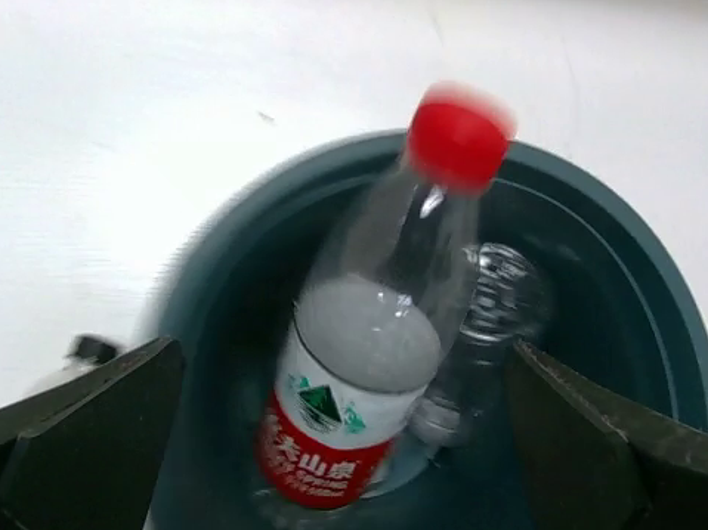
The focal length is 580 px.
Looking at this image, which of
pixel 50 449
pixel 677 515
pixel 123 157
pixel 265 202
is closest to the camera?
pixel 677 515

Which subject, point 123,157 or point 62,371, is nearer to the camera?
point 62,371

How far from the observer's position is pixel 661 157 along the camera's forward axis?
52.2 centimetres

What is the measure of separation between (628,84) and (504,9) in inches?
5.21

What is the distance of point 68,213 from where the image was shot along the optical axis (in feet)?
1.433

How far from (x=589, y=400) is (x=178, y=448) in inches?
6.50

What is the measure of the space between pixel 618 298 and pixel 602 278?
1.1cm

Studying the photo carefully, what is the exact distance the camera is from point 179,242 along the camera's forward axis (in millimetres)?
445

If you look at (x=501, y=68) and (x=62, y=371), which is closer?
(x=62, y=371)

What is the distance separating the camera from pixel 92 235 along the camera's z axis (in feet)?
1.432

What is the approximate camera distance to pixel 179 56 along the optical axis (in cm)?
47.0

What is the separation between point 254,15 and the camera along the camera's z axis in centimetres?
48.5

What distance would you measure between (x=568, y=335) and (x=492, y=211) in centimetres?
8.0

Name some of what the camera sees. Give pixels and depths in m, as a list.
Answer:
- bin (645, 284): 0.238 m

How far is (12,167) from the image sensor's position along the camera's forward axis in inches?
17.19

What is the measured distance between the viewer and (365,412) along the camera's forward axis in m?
0.231

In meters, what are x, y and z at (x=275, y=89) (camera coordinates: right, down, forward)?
(-0.063, -0.142, 0.477)

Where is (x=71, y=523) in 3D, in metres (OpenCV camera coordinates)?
(-0.047, 0.043, 0.094)
